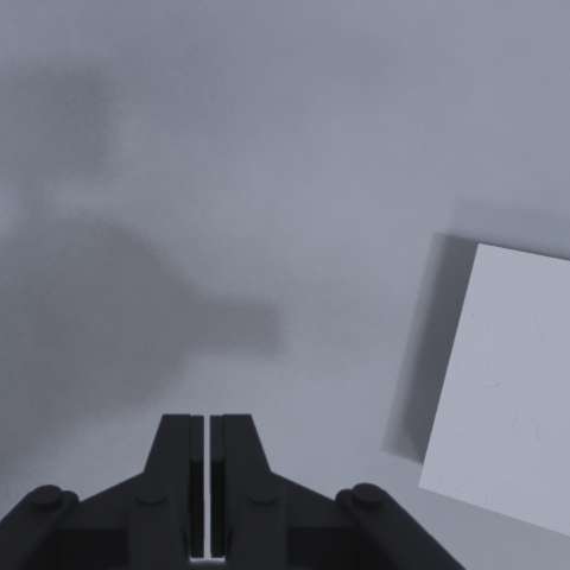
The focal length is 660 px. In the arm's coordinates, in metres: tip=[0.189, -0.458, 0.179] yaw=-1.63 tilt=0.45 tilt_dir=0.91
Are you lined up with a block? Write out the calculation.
Block: at (517, 392)
Going straight down, the gripper lands at: (329, 362)
Gap right in the image: about 0.060 m
Gap up in the image: about -0.001 m
Image right, in the arm's axes = (cos(yaw), sin(yaw)) = (cos(-1.63), sin(-1.63)) = (-0.059, -0.998)
Image up, in the arm's axes = (-sin(yaw), cos(yaw)) = (0.998, -0.059)
Move = gap right * image right + gap up * image up = 0.060 * (-0.059, -0.998) + (-0.001) * (0.998, -0.059) = (-0.005, -0.060) m
Goal = tip + move = (0.189, -0.458) + (-0.005, -0.060) = (0.184, -0.518) m
Distance to move = sqrt((-0.005)^2 + (-0.060)^2) = 0.060 m
Lined up (within 0.02 m)? 0.060 >= 0.02, so no
